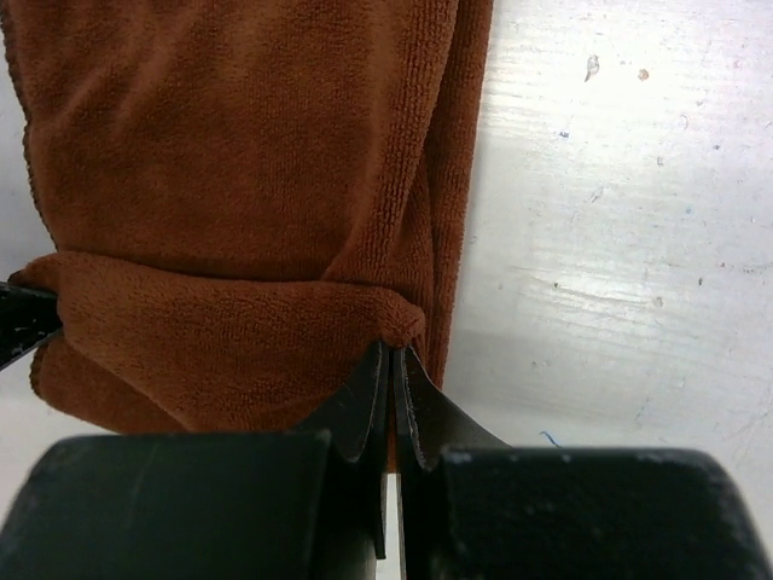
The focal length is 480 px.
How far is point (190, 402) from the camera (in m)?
0.159
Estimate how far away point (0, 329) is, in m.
0.152
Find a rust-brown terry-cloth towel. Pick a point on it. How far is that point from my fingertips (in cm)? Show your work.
Where the fingertips would meet: pixel (391, 354), depth ≈ 14.9 cm
Rust-brown terry-cloth towel: pixel (250, 166), depth ≈ 15.8 cm
Forward = object depth − fingertip depth = 15.8 − 14.9 = 0.9 cm
Right of the fingertips ≈ -4.7 cm
Down from the fingertips ≈ -6.2 cm
Straight-line distance = √(forward² + right² + down²) = √(0.9² + (-4.7)² + (-6.2)²) = 7.8 cm
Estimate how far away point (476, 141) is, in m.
0.152
